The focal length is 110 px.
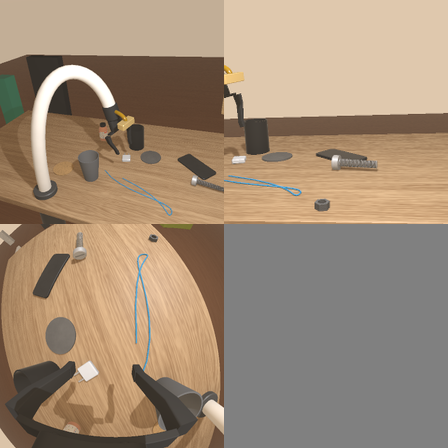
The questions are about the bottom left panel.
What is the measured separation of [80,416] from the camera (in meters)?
0.242

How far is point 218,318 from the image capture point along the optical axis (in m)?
0.738

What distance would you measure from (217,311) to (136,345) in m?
1.198

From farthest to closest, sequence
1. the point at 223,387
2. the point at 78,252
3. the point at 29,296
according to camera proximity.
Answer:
the point at 223,387 → the point at 29,296 → the point at 78,252

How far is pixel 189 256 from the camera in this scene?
30.42 inches

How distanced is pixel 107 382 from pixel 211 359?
28.8cm

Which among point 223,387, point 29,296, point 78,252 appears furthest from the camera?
point 223,387

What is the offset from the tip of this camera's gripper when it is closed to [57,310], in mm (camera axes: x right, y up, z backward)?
(-129, 105, -122)

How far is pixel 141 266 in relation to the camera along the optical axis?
0.228 metres

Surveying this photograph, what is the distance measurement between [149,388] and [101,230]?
443 mm

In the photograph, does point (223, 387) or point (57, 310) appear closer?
point (57, 310)

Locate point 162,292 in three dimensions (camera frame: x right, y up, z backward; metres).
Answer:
(0.119, 0.103, -0.225)

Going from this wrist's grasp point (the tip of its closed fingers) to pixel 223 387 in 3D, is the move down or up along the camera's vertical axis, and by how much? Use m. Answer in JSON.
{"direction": "down", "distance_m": 0.573}

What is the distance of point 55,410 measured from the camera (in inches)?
9.86

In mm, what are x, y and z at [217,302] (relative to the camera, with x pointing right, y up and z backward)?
(1135, 357, -737)

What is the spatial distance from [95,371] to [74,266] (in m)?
0.281

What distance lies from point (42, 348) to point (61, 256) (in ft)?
0.907

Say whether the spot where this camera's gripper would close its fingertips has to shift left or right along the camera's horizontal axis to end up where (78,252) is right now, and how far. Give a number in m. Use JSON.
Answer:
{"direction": "left", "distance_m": 0.076}

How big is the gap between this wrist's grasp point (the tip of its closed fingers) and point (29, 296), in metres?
0.334

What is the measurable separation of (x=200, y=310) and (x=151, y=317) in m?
0.149

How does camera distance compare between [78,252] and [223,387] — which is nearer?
[78,252]

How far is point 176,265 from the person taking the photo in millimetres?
221

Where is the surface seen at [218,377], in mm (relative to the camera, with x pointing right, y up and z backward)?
(322, -126, -200)

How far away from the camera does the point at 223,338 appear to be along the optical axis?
0.725m

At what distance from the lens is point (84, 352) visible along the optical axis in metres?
0.242

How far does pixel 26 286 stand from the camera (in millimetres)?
269
